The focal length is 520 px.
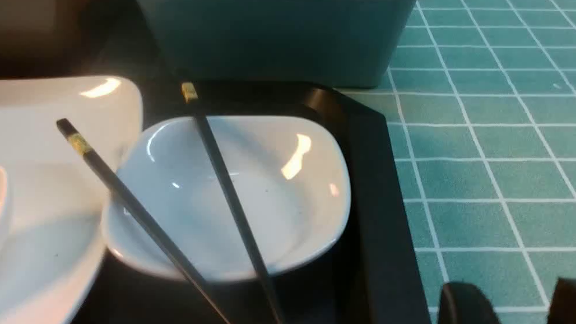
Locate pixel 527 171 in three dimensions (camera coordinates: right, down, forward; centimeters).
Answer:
(15.8, 0.6, 33.8)

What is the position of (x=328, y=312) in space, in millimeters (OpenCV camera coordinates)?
(20, 73, 252)

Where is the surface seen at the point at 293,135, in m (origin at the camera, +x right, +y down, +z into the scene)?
(0.003, -0.016, 0.315)

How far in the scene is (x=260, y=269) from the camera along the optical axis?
9.15 inches

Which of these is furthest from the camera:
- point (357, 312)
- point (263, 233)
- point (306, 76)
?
point (306, 76)

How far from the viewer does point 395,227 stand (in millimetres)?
256

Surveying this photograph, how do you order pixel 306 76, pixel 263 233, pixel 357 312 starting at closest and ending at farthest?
pixel 357 312 < pixel 263 233 < pixel 306 76

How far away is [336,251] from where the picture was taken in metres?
0.277

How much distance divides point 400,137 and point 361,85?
6.6 centimetres

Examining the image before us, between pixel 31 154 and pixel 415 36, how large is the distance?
33.2 centimetres

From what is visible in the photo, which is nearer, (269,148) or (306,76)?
(269,148)

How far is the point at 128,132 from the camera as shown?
32.7 centimetres

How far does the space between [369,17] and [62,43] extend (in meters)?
0.214

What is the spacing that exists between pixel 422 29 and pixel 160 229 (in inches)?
13.50

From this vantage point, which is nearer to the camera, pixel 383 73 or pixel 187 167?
pixel 187 167

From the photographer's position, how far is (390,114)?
1.274ft

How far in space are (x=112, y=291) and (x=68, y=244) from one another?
3.9cm

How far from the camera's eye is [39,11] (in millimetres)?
355

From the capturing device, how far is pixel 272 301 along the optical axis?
0.737 feet

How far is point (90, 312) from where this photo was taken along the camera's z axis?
25.6 cm

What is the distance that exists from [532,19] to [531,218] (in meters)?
0.287

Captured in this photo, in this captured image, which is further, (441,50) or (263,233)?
(441,50)

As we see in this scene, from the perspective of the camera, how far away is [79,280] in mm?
246
